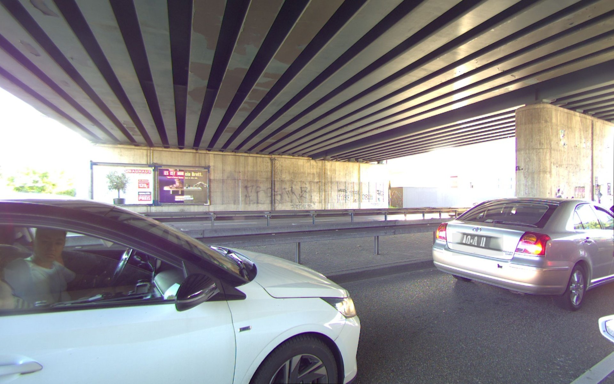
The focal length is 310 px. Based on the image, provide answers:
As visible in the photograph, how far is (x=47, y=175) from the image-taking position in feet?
140

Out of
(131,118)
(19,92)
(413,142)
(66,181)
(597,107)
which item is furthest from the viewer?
(66,181)

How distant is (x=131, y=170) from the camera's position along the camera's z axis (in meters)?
22.1

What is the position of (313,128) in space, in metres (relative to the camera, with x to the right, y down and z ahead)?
(0.25, -4.01, 20.05)

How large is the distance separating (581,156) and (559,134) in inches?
88.0

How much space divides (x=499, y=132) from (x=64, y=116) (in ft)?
82.4

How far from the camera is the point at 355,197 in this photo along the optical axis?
32328 millimetres

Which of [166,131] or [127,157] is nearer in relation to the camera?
[166,131]

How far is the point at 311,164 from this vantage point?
29674mm

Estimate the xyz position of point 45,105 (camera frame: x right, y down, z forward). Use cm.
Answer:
(-1124, -365, 1341)

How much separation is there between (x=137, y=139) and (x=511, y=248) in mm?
23705

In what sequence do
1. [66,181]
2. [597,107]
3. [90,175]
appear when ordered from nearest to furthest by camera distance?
1. [597,107]
2. [90,175]
3. [66,181]

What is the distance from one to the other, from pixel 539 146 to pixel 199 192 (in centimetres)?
2138

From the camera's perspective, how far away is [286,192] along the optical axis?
93.0 ft

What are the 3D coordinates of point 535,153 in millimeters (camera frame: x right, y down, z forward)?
(8723, -1506, 12126)

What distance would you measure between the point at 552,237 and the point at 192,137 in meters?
24.7

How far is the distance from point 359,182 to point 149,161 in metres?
19.5

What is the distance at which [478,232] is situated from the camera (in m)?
4.46

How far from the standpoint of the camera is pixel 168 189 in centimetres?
2331

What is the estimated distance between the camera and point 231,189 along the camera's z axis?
84.5 ft

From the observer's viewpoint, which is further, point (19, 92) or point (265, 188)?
point (265, 188)

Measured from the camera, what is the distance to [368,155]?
33.1m

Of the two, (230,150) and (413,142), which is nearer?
(413,142)
